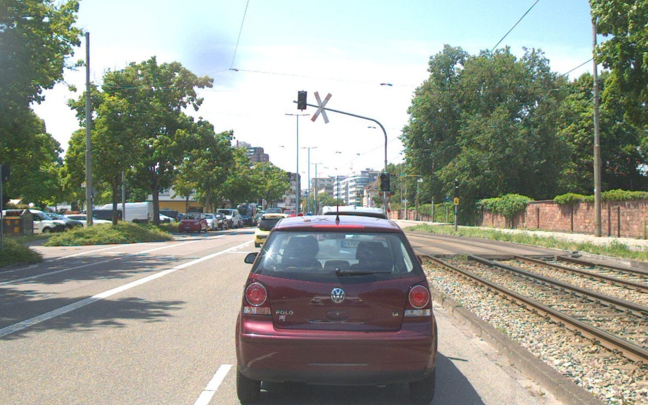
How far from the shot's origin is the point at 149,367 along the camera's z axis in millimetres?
6863

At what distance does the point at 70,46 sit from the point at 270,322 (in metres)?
20.6

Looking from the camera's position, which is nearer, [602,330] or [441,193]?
[602,330]

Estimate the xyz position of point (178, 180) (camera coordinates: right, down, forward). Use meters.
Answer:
(-12.70, -1.82, 60.89)

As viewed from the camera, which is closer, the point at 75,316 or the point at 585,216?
the point at 75,316

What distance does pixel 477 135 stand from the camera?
66.6 metres

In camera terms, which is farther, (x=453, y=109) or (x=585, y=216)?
(x=453, y=109)

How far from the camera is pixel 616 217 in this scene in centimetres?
3505

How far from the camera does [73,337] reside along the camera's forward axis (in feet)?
27.5

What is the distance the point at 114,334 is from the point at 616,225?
31713mm

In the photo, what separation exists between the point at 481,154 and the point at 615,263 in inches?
1872

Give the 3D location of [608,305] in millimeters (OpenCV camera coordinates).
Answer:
(4964, 1709, 12034)

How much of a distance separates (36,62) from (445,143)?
178 feet

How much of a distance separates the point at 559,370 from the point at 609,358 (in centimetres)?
127

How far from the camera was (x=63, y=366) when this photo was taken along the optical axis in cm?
681

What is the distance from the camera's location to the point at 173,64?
49950 millimetres

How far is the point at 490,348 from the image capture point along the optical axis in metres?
8.13

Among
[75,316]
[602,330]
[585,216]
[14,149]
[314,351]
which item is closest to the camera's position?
[314,351]

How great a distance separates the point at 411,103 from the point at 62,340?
70385 millimetres

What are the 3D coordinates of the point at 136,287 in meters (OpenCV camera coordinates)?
(-3.73, 1.61, 13.90)

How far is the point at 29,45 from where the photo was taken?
20712 mm

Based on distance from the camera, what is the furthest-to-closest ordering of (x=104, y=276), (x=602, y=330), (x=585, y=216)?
1. (x=585, y=216)
2. (x=104, y=276)
3. (x=602, y=330)

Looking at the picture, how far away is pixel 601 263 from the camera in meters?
20.2
